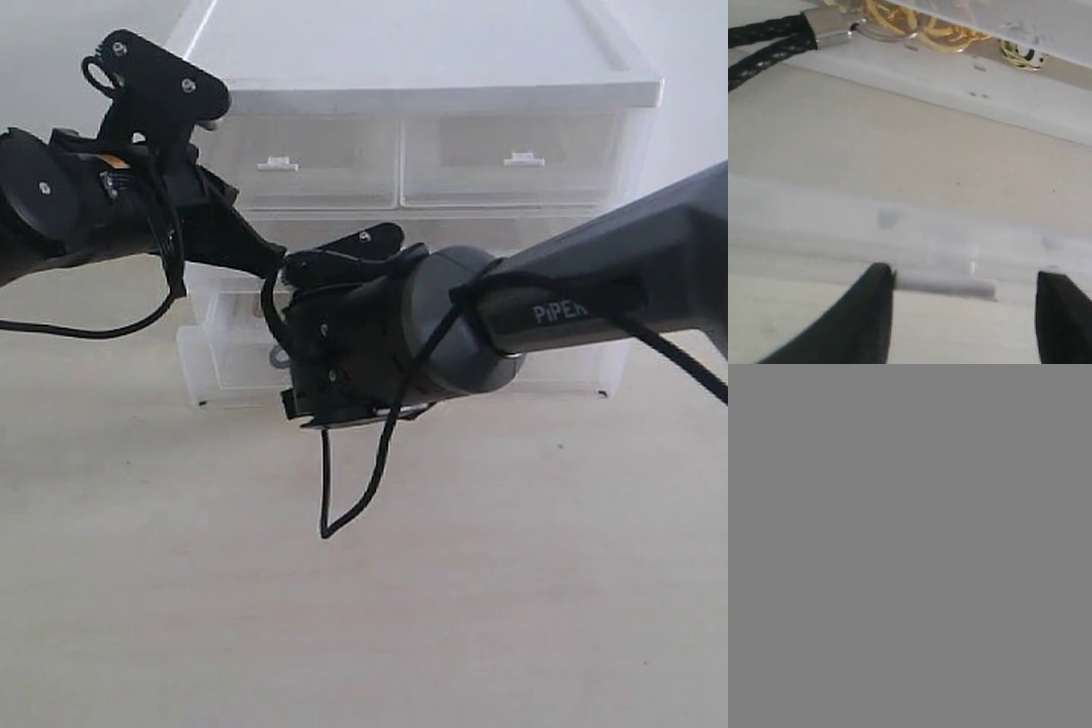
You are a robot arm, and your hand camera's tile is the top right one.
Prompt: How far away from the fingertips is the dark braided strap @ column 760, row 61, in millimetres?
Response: 111 mm

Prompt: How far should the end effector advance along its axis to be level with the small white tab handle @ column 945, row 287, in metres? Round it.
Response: 0.03 m

